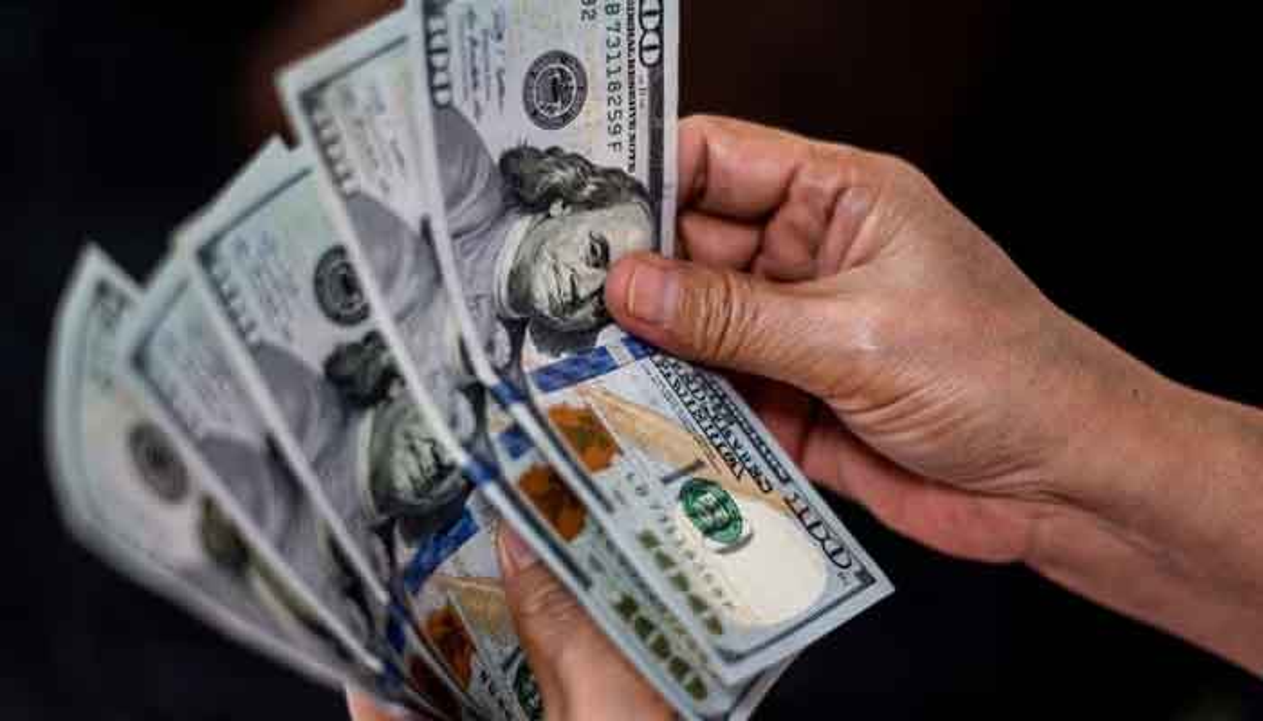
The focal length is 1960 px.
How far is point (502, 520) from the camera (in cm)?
44.8
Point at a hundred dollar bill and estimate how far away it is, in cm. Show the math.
Location: (248, 471)
Edge pixels: (143, 301), (428, 709)
Apparent size = √((428 - 143)² + (709 - 301)²) = 498 px
Real size ≈ 9.8 cm
Distance from the camera = focal length · real size / apparent size = 1960 · 9.8 / 498 = 38.6 cm
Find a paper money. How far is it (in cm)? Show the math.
Location: (423, 283)
Edge pixels: (320, 56), (682, 705)
Apparent size = √((682 - 320)² + (705 - 56)²) = 743 px
Real size ≈ 16.2 cm
Distance from the camera = focal length · real size / apparent size = 1960 · 16.2 / 743 = 42.7 cm
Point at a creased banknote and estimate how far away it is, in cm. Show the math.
Location: (318, 372)
Edge pixels: (242, 177), (470, 702)
Apparent size = √((470 - 242)² + (702 - 177)²) = 572 px
Real size ≈ 12.0 cm
Distance from the camera = focal length · real size / apparent size = 1960 · 12.0 / 572 = 41.1 cm
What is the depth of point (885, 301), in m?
0.476
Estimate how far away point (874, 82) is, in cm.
59.6
